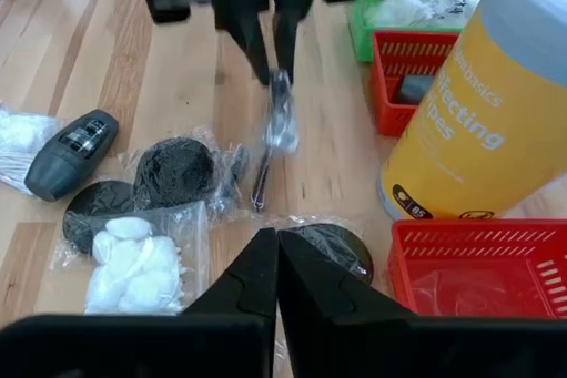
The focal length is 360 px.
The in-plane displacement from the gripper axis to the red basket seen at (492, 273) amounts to 0.202m right and 0.126m down.
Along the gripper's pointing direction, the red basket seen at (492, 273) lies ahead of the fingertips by 0.164m.
